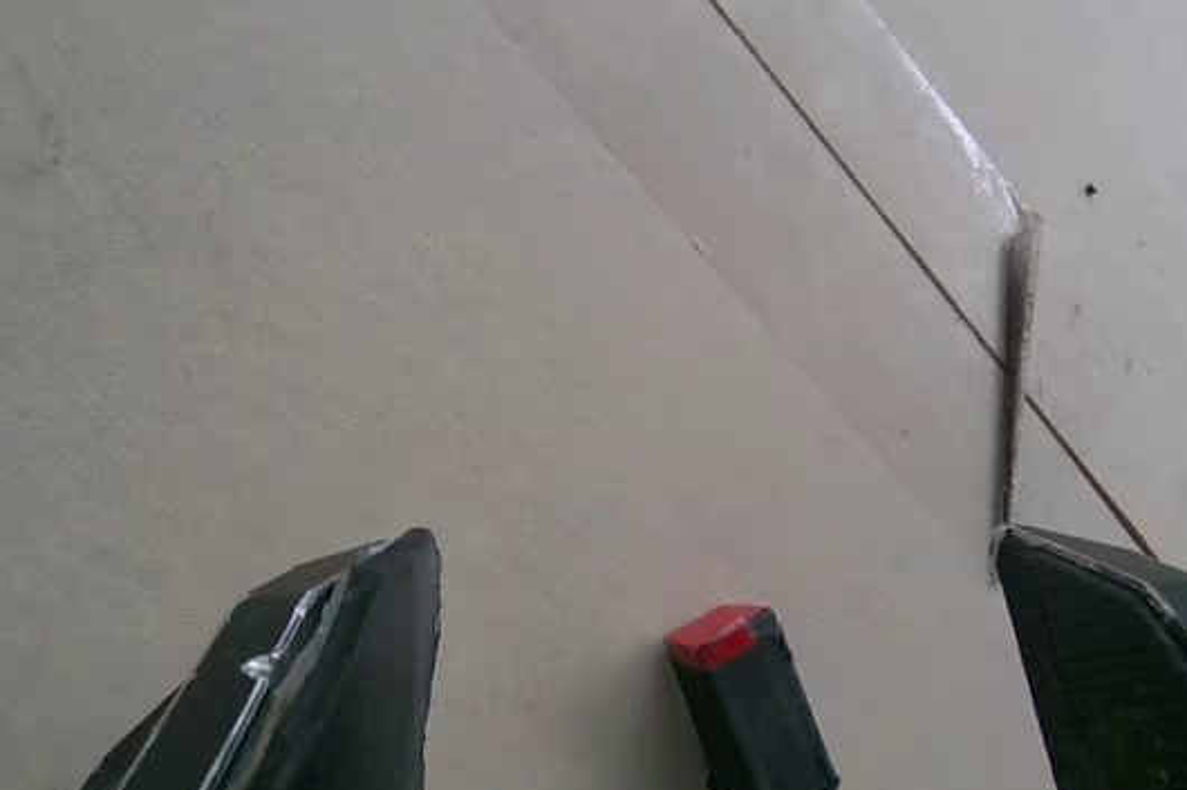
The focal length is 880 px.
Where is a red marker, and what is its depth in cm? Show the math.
Pixel: (751, 703)
Opposite edges: (697, 732), (804, 692)
Size in pixels = sqrt((804 - 697)**2 + (732 - 692)**2) = 114 px
Actual size ~ 1.9 cm
Depth = focal length * actual size / size in pixels = 880 * 1.9 / 114 = 14.7 cm
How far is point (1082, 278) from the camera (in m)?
0.18
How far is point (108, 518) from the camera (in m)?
0.12
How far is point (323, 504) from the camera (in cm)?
13.4
